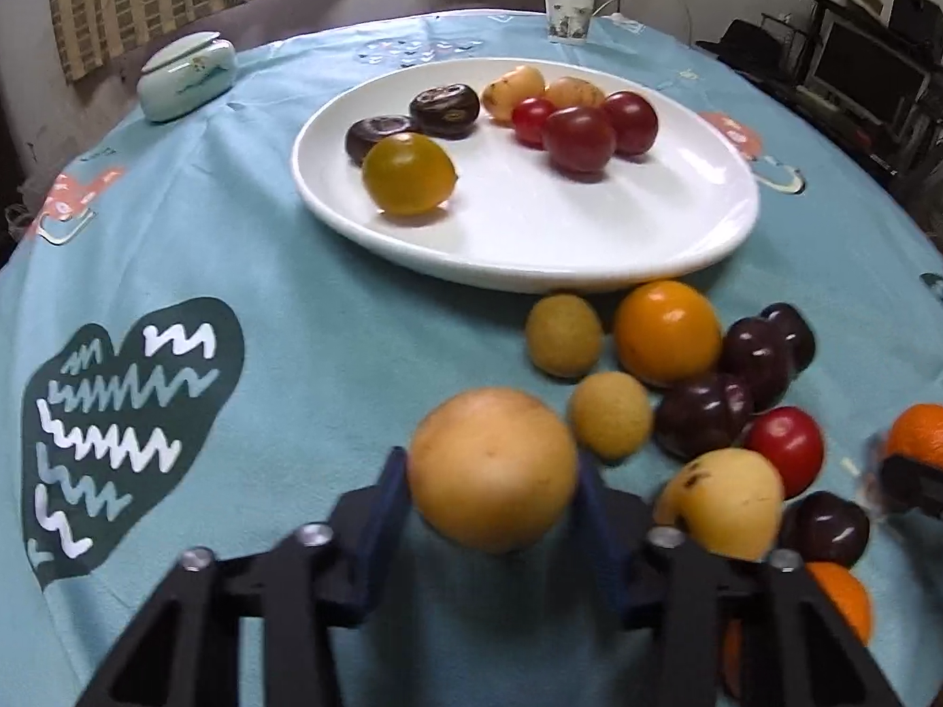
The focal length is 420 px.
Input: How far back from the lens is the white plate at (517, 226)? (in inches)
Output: Around 7.3 inches.
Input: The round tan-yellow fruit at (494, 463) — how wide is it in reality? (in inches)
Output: About 1.7 inches, judging by the image.
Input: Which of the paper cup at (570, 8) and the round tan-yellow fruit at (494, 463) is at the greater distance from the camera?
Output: The paper cup is farther.
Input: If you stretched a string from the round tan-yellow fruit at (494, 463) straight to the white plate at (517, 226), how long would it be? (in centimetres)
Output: roughly 12.4 centimetres
